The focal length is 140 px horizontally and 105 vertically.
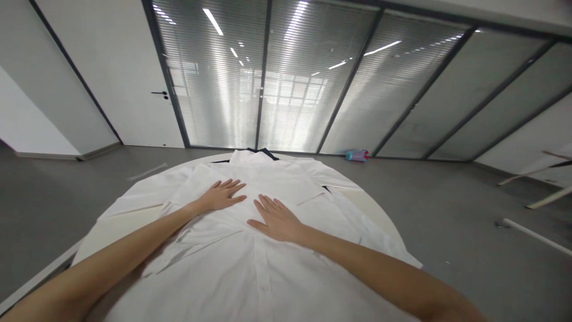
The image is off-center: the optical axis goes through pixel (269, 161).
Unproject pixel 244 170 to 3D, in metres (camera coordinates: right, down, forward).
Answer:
(-0.103, 0.048, 0.585)

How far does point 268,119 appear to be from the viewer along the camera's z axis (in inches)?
176.80

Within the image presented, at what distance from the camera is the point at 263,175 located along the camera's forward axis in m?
0.562

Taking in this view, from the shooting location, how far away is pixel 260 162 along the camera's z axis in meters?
0.636

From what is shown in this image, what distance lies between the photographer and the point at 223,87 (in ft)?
10.466

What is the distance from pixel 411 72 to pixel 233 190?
311.9cm

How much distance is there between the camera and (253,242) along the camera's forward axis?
31.6 cm

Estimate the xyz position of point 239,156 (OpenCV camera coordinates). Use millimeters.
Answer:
(-135, -29, 636)

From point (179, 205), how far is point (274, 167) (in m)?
0.375

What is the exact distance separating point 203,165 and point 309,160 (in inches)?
19.02

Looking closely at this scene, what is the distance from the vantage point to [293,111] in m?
6.033

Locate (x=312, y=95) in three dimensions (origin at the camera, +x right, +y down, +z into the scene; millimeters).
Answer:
(1754, -3536, 5728)

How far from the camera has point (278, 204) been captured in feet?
1.374

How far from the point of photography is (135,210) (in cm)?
37.0

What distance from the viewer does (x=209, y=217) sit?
0.371 metres
